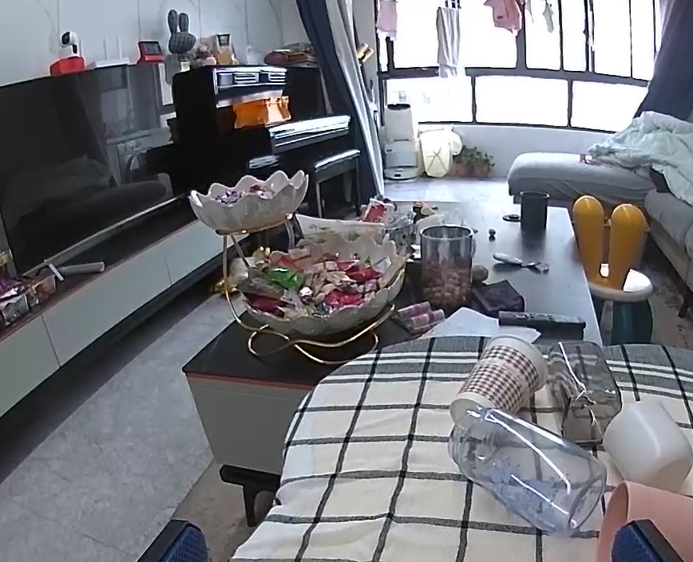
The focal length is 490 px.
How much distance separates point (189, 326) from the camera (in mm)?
1995

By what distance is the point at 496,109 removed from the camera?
4.499 m

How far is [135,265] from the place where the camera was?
69.65 inches

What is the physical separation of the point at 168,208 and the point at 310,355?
1.867m

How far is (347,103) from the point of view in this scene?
11.277ft

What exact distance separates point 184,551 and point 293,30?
3.971 meters

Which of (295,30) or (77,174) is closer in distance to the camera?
(77,174)

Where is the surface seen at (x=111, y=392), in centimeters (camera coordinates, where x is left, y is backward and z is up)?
(84.7, -157.6, -35.3)

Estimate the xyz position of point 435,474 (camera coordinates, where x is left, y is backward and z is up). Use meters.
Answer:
(-0.076, -0.397, -0.167)

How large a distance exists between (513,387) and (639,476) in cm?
14.5

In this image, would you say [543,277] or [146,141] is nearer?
[543,277]

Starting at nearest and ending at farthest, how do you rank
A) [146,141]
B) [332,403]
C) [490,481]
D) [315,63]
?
[490,481] < [332,403] < [146,141] < [315,63]

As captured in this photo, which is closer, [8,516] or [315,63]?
[8,516]

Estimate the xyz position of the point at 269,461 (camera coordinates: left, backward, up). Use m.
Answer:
(0.143, -0.825, -0.315)

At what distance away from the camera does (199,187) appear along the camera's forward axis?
100.38 inches

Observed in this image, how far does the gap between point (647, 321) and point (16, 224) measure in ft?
7.310

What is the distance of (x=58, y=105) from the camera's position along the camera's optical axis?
1625 millimetres

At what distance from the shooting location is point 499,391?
1.384ft

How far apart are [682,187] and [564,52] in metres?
2.859

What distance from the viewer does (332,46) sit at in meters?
3.317

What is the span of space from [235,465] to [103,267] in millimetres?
1096

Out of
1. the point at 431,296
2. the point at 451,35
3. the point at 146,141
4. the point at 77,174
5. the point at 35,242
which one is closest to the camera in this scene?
the point at 431,296

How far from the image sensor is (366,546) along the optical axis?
33.1cm
